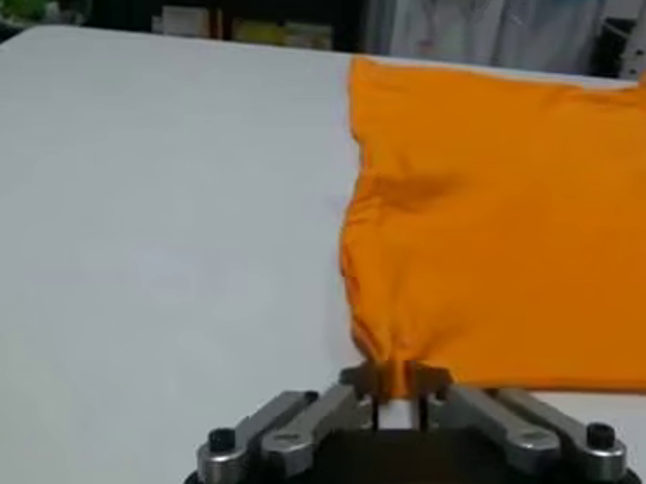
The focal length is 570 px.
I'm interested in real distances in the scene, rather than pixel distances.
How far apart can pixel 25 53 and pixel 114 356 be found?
406mm

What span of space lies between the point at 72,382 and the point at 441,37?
155.1cm

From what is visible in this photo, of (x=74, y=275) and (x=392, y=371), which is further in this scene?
(x=74, y=275)

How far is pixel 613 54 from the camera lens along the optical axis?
1.761 metres

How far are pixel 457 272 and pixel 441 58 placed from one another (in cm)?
145.3

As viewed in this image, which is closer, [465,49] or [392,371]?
[392,371]

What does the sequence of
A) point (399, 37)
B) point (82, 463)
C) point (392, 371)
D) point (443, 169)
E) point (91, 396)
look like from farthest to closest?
point (399, 37) → point (443, 169) → point (392, 371) → point (91, 396) → point (82, 463)

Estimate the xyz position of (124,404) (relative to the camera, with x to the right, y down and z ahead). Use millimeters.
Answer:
(-73, 60, 218)

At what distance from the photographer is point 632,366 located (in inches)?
9.51

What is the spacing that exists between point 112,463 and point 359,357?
10.2 cm

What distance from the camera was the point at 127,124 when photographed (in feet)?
1.383

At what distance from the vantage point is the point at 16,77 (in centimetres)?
48.0

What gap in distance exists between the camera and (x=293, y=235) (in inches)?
12.52

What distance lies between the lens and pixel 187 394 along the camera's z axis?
0.733ft

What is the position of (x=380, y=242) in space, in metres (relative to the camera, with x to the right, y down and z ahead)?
(0.031, 0.001, 0.302)

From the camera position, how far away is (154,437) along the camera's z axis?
206 mm

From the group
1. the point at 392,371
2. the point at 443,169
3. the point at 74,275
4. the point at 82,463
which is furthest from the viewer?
the point at 443,169

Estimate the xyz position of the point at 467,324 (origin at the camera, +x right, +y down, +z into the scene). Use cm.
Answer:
(6.6, 3.7, 25.5)

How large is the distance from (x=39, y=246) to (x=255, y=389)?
5.68 inches

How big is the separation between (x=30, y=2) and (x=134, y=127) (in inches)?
57.88

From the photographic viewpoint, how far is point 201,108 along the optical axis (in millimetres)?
459

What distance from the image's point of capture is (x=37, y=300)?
26.2 cm

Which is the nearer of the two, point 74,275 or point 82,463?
point 82,463
